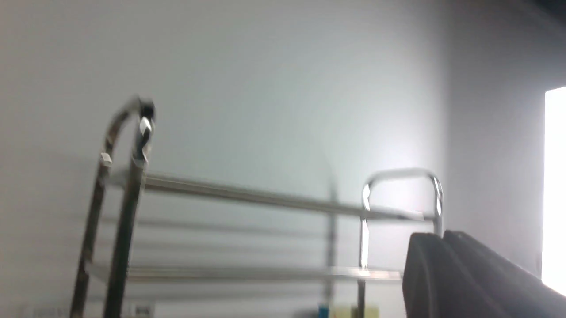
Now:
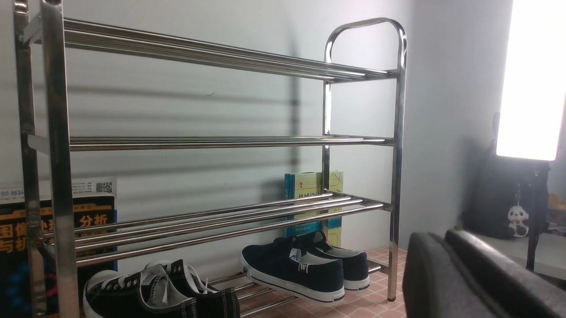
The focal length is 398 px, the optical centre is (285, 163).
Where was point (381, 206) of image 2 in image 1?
out of view
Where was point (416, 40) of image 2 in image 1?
[452, 190]
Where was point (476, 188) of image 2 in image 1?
out of view
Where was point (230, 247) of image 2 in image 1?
out of view
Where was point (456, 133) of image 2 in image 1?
hidden
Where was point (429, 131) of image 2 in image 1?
hidden
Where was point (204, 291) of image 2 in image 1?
out of view
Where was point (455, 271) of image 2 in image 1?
on the gripper
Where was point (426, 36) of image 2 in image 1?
[462, 186]
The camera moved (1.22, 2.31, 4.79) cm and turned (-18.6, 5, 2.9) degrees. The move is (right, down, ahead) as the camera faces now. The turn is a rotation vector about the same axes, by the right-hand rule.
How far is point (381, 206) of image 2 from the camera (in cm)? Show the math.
Same point in image 1: out of view, so can't triangulate
Depth ≈ 90.9 cm
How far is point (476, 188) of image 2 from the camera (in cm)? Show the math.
Same point in image 1: out of view, so can't triangulate
Depth ≈ 158.6 cm
